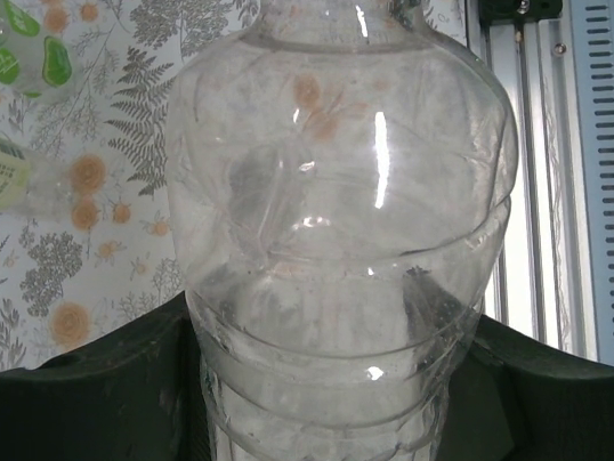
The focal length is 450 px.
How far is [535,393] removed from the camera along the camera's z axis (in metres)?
0.063

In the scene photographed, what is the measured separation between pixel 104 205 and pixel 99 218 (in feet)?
0.043

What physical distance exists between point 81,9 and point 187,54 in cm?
13.5

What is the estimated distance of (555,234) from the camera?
1.232 ft

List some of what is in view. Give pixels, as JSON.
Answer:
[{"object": "clear unlabelled bottle", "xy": [337, 233]}]

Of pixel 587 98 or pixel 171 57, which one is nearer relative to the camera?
pixel 587 98

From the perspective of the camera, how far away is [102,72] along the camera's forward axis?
458 millimetres

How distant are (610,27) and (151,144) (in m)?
0.438

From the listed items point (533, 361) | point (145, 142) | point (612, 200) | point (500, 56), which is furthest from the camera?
point (145, 142)

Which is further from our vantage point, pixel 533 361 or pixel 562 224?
pixel 562 224

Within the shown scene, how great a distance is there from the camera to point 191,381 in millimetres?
97

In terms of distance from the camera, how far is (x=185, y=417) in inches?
3.70

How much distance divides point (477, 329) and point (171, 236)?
0.372m

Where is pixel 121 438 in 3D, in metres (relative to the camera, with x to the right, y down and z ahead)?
(-0.027, 0.031, 0.067)

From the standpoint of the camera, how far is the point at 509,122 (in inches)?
15.29

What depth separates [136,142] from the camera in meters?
0.444

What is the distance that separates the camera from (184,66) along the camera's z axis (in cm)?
44.0

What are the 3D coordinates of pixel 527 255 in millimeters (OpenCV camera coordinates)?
(189, 21, 377)
